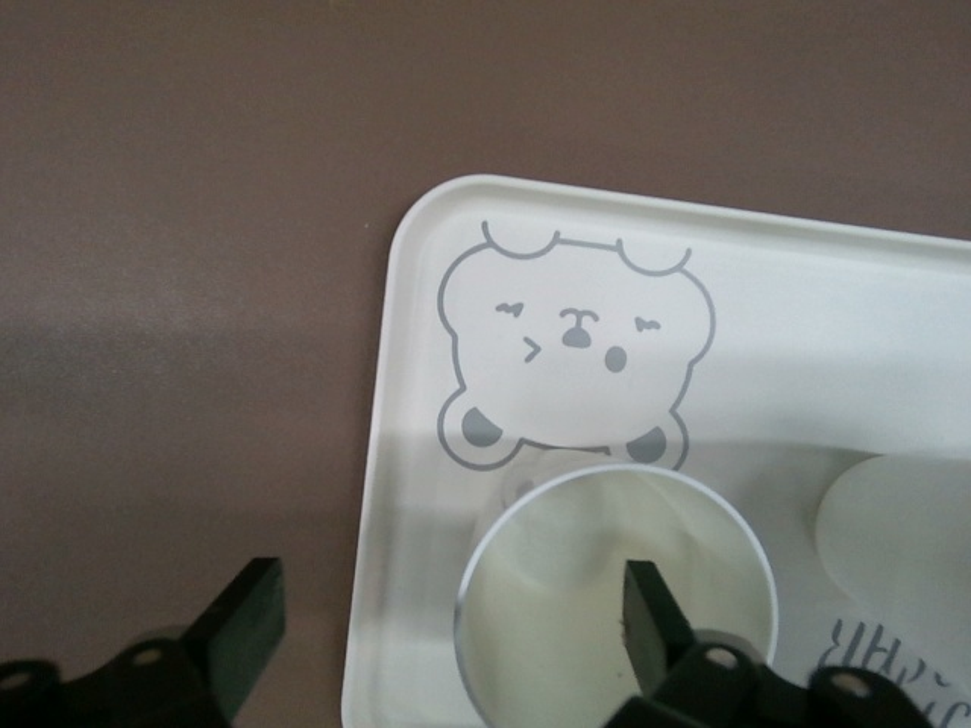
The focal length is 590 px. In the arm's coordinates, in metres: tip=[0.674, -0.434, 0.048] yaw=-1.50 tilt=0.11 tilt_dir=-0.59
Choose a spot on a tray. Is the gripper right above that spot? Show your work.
Tray: at (753, 352)
Going straight down, the gripper lands at: (453, 592)
Gap right in the image: about 0.115 m
Gap up in the image: about 0.067 m
Image right, in the arm's axes = (cos(yaw), sin(yaw)) = (cos(-1.50), sin(-1.50)) = (0.071, -0.997)
Image up, in the arm's axes = (-sin(yaw), cos(yaw)) = (0.997, 0.071)
Move = gap right * image right + gap up * image up = 0.115 * (0.071, -0.997) + 0.067 * (0.997, 0.071) = (0.075, -0.110) m
Target = tip + move = (0.674, -0.434) + (0.075, -0.110) = (0.749, -0.544) m
Length of the move = sqrt(0.075^2 + (-0.110)^2) = 0.133 m
Lined up (within 0.02 m)? 0.133 >= 0.02, so no
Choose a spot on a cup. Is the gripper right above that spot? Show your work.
Cup: at (540, 652)
Going straight down, the gripper lands at: (453, 592)
Gap right in the image: about 0.028 m
Gap up in the image: about -0.029 m
Image right, in the arm's axes = (cos(yaw), sin(yaw)) = (cos(-1.50), sin(-1.50)) = (0.071, -0.997)
Image up, in the arm's axes = (-sin(yaw), cos(yaw)) = (0.997, 0.071)
Move = gap right * image right + gap up * image up = 0.028 * (0.071, -0.997) + (-0.029) * (0.997, 0.071) = (-0.027, -0.030) m
Target = tip + move = (0.674, -0.434) + (-0.027, -0.030) = (0.647, -0.464) m
Length of the move = sqrt((-0.027)^2 + (-0.030)^2) = 0.040 m
Lined up (within 0.02 m)? 0.040 >= 0.02, so no
